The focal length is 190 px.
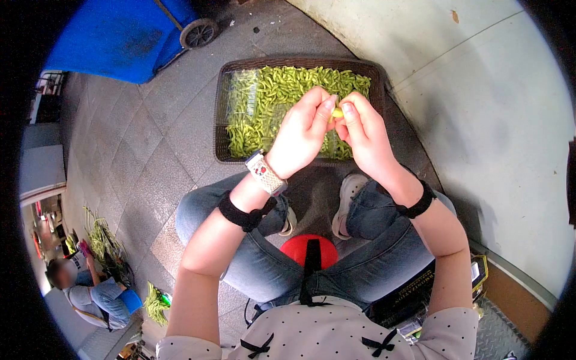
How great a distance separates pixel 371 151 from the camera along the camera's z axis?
0.657ft

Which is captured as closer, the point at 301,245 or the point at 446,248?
the point at 446,248

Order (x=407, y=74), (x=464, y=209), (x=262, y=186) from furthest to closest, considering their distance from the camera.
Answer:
1. (x=464, y=209)
2. (x=407, y=74)
3. (x=262, y=186)

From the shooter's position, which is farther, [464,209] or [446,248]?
[464,209]

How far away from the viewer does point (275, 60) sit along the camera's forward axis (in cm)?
57.3

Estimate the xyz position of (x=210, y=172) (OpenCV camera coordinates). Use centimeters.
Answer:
(-39.1, -5.1, 72.6)

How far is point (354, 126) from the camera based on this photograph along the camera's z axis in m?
0.199

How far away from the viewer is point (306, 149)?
7.73 inches

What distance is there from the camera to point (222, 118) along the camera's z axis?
0.627 metres

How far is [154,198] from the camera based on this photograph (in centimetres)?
76.4

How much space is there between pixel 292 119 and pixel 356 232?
47.1 cm

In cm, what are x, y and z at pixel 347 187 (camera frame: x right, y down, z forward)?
(17.2, 1.1, 67.5)

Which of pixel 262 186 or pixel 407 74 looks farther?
pixel 407 74

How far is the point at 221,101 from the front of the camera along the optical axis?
599 mm

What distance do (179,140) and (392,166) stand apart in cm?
86.4

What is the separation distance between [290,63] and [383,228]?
0.630 meters

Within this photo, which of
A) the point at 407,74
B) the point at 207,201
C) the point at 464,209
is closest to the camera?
the point at 207,201

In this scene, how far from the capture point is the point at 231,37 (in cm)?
62.8

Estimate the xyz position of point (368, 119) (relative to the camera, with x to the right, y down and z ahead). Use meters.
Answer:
(0.076, -0.073, 0.191)

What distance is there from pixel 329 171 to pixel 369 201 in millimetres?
213

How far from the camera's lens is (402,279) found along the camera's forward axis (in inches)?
14.06

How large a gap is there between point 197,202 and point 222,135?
1.425 ft

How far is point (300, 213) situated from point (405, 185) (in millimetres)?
565
